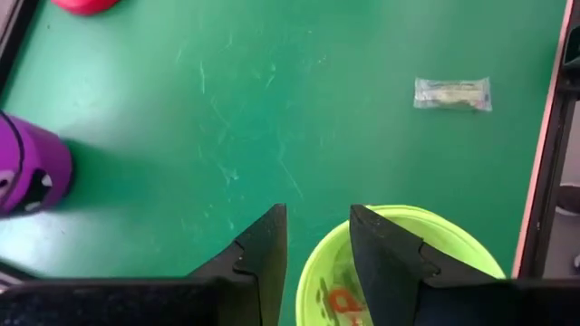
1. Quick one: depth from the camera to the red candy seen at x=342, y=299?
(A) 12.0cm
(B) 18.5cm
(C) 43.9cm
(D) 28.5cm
(D) 28.5cm
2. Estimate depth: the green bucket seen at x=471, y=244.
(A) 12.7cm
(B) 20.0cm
(B) 20.0cm
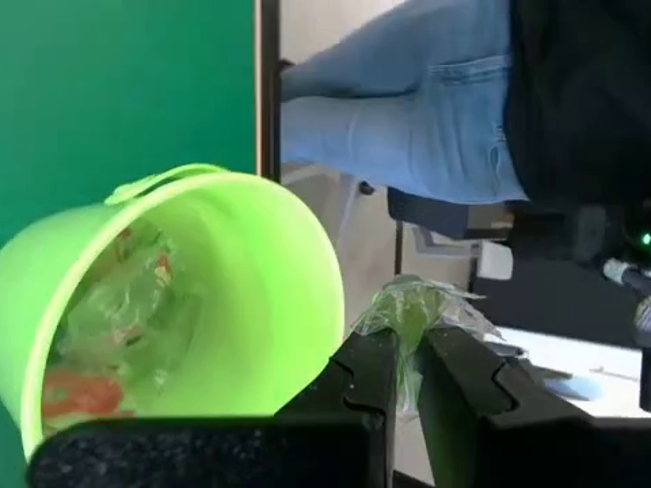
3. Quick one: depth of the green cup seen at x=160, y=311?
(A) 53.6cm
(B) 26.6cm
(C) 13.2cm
(B) 26.6cm
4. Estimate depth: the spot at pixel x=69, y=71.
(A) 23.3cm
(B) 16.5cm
(A) 23.3cm
